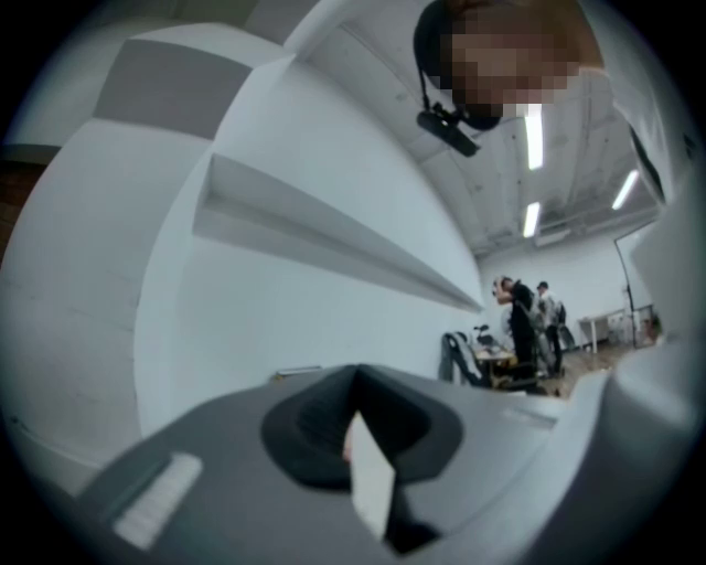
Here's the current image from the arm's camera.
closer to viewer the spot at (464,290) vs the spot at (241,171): The spot at (241,171)
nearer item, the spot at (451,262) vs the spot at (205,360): The spot at (205,360)
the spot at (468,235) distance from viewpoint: 320 cm
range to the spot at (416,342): 97 cm
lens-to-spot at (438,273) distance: 110 cm
